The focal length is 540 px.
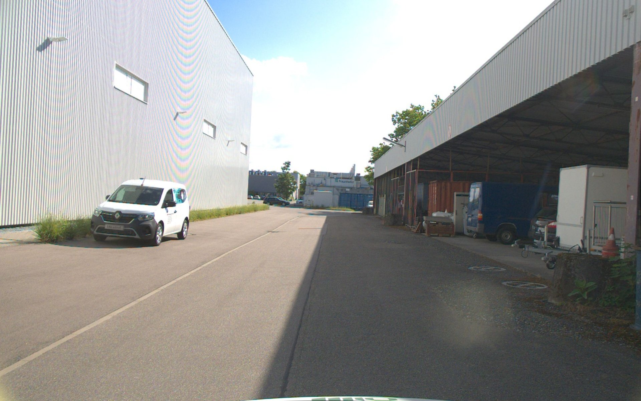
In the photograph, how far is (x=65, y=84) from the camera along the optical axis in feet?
62.7

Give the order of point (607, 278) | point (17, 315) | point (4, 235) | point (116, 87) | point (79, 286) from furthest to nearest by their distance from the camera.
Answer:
point (116, 87) > point (4, 235) > point (79, 286) > point (607, 278) > point (17, 315)

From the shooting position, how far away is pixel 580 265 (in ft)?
26.2

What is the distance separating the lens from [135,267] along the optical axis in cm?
1122

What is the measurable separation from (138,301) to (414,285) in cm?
480

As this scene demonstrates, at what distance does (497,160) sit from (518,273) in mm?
27943

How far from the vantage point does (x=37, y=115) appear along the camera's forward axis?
17464mm

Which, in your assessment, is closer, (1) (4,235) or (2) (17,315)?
(2) (17,315)

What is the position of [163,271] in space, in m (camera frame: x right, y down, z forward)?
(-3.32, 1.44, 11.03)

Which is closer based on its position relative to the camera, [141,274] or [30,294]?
[30,294]

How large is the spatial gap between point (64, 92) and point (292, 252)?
34.1 ft

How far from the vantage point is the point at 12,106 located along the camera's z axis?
1613 cm

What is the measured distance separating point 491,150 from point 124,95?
76.2ft

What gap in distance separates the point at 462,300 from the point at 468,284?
5.91ft

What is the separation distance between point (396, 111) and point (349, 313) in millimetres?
66975

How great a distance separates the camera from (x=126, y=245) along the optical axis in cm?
1489

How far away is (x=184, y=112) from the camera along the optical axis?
32.8m

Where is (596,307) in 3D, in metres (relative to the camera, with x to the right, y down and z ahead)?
(3.84, 1.49, 7.66)

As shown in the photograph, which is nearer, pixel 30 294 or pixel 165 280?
pixel 30 294

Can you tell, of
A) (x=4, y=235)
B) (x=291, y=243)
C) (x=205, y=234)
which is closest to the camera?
(x=4, y=235)

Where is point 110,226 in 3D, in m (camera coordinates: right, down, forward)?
(-5.80, 0.74, 14.55)

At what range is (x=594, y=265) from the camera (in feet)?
25.8

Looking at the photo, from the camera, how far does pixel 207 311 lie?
7.35m
